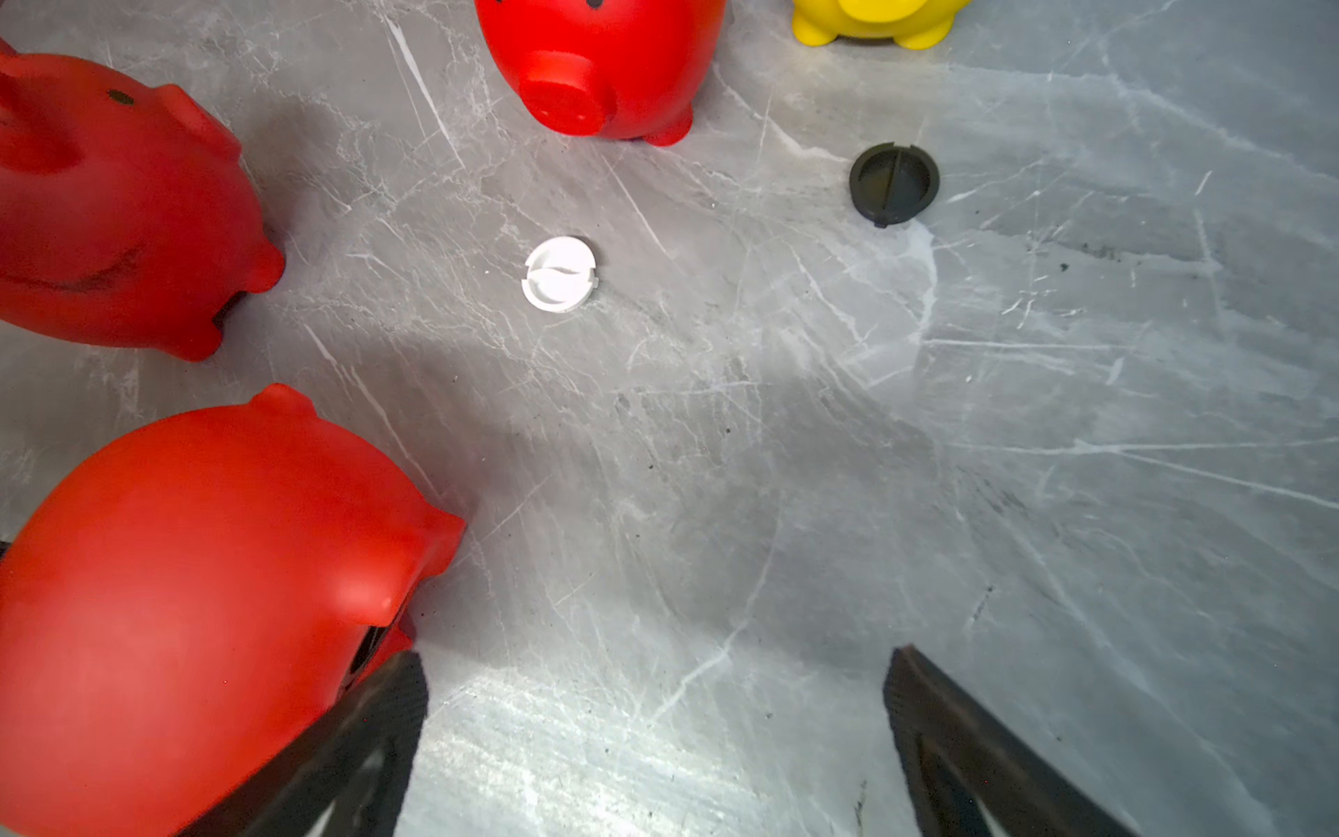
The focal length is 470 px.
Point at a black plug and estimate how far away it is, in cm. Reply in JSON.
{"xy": [893, 183], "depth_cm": 20.1}
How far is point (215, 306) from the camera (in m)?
0.24
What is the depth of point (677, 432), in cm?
19.8
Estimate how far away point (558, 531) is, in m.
0.20
